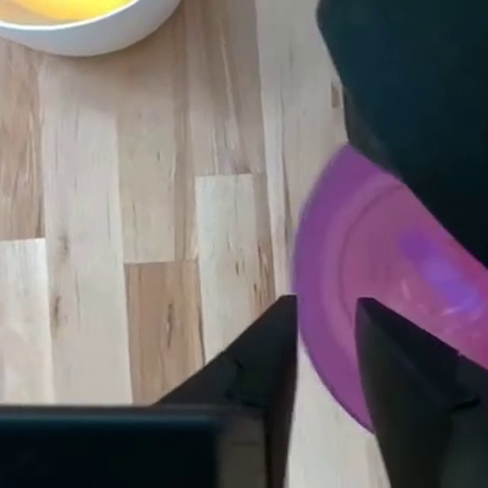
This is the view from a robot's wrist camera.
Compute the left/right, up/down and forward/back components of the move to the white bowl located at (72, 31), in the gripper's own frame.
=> 4.6 inches to the left, then 3.2 inches up, then 5.5 inches forward
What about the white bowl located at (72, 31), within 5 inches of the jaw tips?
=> no
